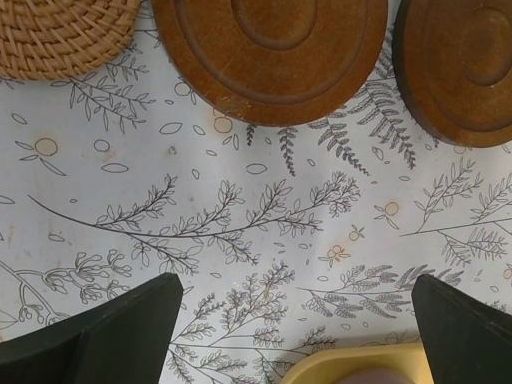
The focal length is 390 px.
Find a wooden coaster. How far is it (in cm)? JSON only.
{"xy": [273, 56], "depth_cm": 18.0}
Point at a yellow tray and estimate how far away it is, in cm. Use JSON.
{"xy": [317, 373], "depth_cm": 23.2}
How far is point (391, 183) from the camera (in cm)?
22.4
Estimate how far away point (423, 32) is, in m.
0.197
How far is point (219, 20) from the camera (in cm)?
17.0
